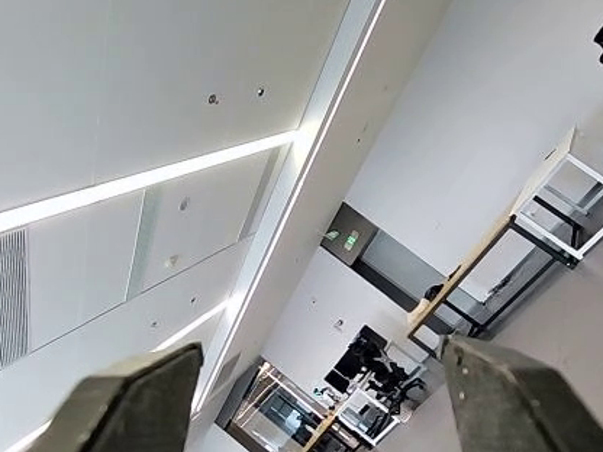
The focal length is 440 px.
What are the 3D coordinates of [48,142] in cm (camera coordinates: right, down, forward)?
(-100.6, -31.7, 193.1)

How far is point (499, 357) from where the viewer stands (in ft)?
0.242

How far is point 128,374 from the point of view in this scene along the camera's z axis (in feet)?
0.243

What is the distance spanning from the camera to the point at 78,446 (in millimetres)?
60

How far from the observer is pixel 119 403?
0.222 feet

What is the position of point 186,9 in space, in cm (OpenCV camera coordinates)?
(-48.9, -91.5, 215.1)

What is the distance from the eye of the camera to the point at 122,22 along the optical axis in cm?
193.9

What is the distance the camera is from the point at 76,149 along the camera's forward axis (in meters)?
2.048

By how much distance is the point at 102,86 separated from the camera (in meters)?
2.000

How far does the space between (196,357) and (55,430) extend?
3.3 centimetres

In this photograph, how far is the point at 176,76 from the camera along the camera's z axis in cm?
229.0

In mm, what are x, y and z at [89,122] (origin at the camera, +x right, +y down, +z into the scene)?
(-887, -418, 2034)

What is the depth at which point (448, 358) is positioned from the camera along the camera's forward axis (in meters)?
0.091
